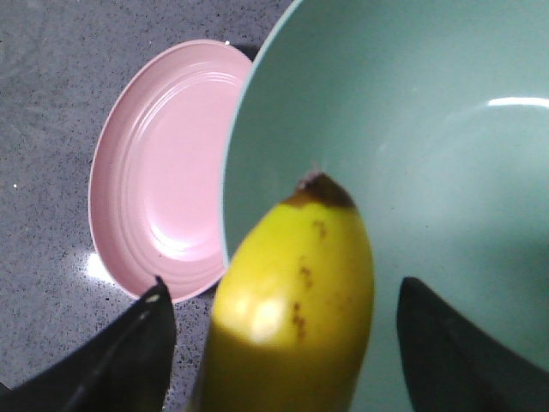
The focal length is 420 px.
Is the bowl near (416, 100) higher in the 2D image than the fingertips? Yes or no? Yes.
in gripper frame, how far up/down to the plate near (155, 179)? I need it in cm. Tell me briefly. It's 4.2 centimetres down.
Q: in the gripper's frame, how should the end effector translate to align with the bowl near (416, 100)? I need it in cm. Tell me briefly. It needs 7.3 centimetres right and 4.1 centimetres up.
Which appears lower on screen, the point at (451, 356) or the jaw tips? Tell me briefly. In the image, the point at (451, 356) appears lower than the jaw tips.
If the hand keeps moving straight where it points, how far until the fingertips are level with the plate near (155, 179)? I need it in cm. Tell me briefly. 24.5 centimetres or so.
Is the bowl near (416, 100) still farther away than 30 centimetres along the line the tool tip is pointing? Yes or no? no
